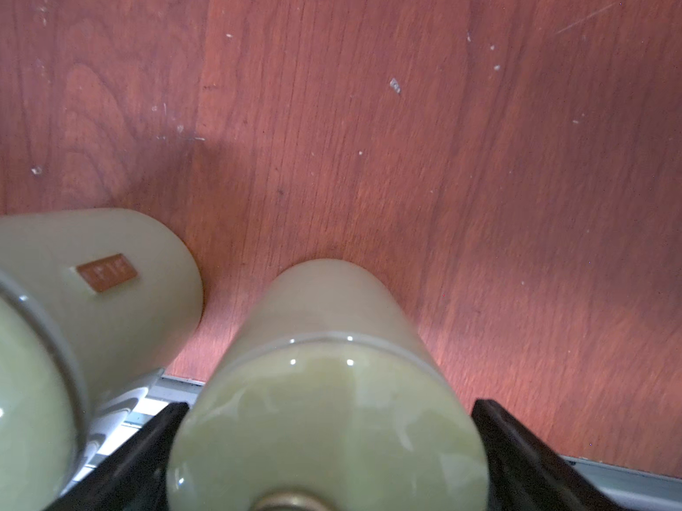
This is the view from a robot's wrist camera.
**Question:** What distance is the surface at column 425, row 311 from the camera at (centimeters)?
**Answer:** 15.5

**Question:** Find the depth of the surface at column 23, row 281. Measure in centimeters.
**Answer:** 6.6

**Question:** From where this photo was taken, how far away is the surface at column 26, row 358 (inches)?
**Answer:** 2.5

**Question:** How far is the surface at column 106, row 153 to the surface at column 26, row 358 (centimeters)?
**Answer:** 10.4

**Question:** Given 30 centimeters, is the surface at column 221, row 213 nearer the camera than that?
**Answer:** yes

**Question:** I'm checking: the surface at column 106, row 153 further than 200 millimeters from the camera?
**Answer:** no

